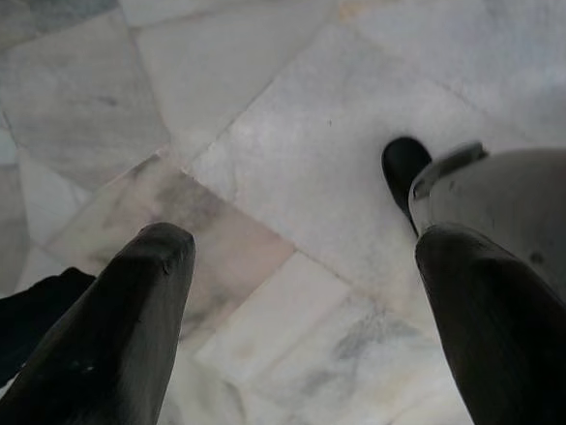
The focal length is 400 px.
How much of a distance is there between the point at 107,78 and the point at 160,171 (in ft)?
0.581

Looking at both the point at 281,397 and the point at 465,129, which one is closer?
the point at 465,129

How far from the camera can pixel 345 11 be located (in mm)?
564

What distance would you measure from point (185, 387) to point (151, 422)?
0.775 metres

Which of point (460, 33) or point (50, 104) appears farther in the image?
point (50, 104)

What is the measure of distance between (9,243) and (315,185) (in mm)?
661

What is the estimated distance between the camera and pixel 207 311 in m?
0.711

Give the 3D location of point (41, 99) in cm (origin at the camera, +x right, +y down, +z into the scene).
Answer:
(-43.3, -20.3, 69.9)

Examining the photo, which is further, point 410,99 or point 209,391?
point 209,391

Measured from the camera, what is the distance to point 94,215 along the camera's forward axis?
726mm

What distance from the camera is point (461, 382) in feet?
0.264

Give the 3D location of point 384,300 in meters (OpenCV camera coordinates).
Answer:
(0.167, 0.144, 0.636)

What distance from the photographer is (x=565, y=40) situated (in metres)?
0.524

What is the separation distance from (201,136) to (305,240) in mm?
241

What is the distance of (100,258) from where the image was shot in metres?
0.746

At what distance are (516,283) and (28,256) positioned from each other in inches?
36.64

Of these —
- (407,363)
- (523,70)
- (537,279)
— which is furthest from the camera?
(407,363)

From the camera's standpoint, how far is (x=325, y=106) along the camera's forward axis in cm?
59.5

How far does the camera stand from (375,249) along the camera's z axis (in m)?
0.621

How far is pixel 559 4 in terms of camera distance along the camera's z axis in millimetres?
518

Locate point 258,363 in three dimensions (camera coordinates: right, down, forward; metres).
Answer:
(-0.044, 0.278, 0.712)

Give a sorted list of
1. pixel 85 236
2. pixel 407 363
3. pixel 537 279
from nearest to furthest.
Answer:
pixel 537 279 < pixel 407 363 < pixel 85 236

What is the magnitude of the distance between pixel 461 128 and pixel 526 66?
114 mm
